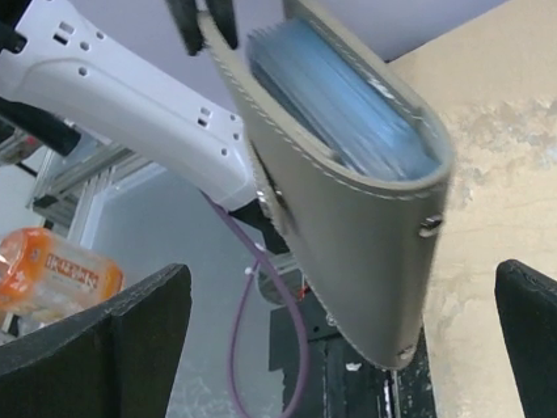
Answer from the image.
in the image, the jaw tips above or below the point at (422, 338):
above
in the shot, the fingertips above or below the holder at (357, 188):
below
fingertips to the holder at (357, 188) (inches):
1.9
